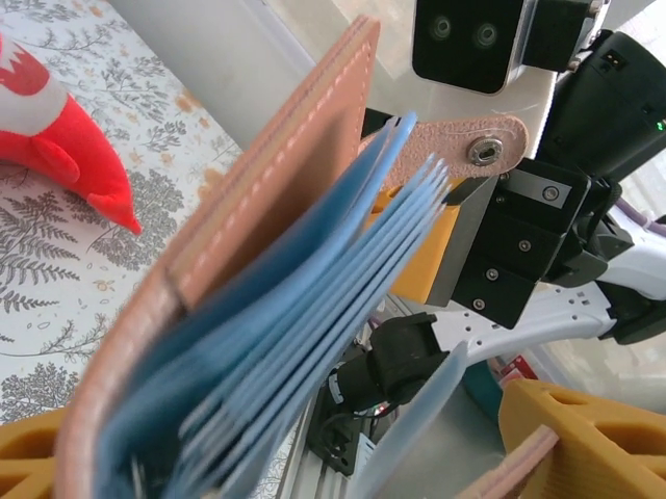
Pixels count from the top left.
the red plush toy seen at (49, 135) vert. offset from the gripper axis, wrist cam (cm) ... up: 1.6
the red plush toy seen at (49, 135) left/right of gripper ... left
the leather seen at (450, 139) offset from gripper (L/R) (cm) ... right: 3.4
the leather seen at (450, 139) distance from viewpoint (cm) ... 12.4
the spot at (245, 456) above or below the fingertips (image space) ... below
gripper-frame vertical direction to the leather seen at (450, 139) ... up
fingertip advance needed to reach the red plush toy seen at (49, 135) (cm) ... 25.6
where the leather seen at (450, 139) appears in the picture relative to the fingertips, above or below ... above
